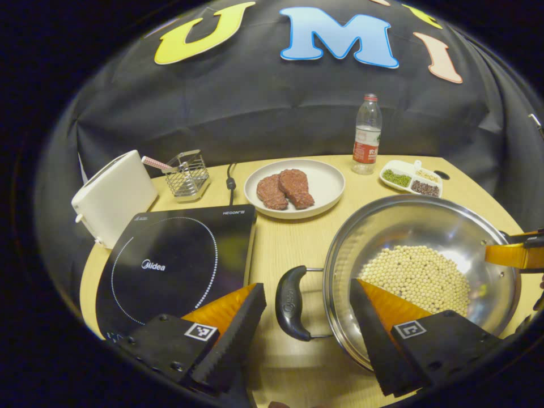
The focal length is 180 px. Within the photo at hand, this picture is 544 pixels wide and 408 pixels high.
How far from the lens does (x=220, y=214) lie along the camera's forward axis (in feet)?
0.922

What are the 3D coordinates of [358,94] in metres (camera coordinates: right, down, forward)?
(0.224, -0.354, 0.378)

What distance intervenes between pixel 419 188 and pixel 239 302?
41.4cm

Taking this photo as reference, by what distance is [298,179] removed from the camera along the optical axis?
39.4 cm

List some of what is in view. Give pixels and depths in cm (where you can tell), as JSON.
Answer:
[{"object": "plate", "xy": [327, 182], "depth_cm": 39.1}, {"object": "cooktop", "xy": [173, 267], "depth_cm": 20.0}, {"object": "white toaster", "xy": [111, 195]}, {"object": "wire basket", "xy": [186, 173]}, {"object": "bottle", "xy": [366, 136], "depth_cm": 34.2}]

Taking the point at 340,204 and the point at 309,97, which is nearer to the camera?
the point at 340,204

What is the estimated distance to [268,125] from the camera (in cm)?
47.9

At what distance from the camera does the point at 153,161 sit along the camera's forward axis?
34.3cm

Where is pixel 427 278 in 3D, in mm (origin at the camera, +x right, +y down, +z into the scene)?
(203, 117, 155)

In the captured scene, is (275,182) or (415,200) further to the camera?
(275,182)

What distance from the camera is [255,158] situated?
55.1cm

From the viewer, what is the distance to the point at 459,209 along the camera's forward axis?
15.5 centimetres

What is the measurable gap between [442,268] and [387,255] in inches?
3.84

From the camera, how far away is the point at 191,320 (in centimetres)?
8.2

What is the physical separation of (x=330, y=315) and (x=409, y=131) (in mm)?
626

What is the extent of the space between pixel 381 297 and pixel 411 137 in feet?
1.990

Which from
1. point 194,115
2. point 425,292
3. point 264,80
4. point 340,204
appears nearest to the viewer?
point 425,292

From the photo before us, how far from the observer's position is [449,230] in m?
0.172
